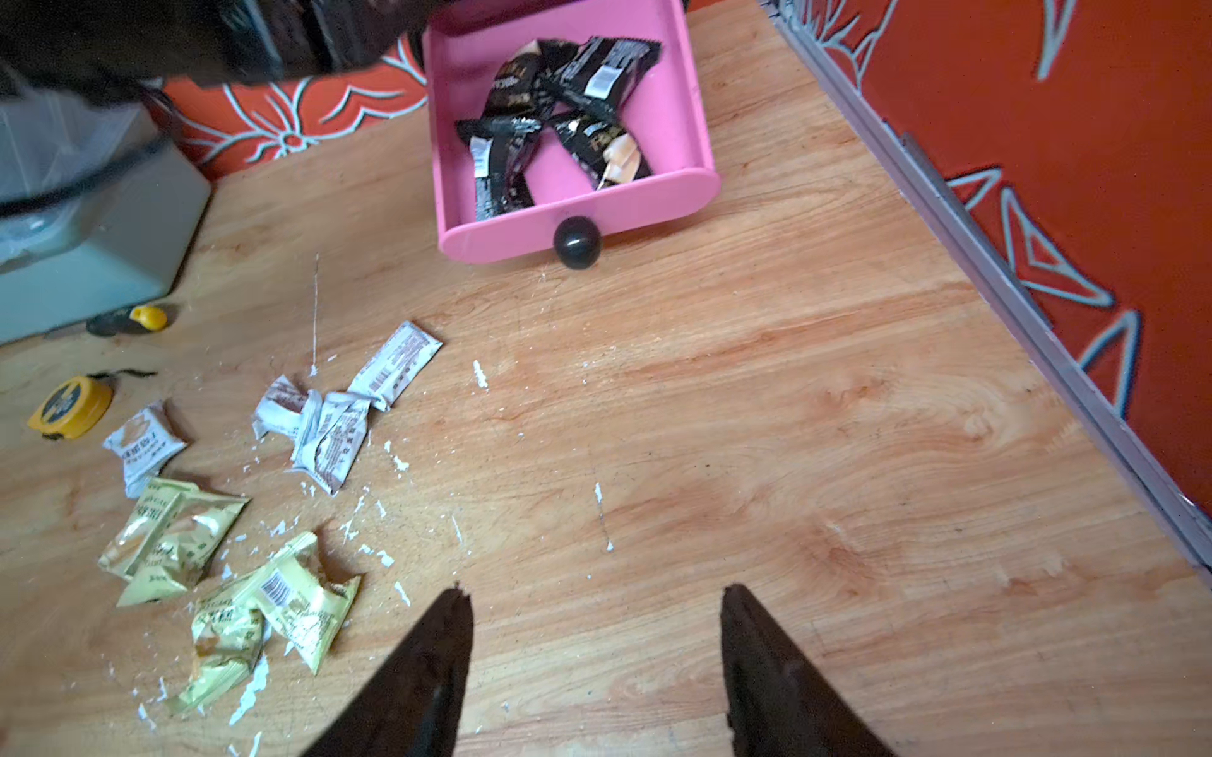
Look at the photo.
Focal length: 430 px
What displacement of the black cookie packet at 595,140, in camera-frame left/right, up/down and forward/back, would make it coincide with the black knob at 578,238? left 0.010 m, down 0.058 m and back 0.009 m
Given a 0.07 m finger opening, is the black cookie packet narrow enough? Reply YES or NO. YES
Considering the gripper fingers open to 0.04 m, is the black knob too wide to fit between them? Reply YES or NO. NO
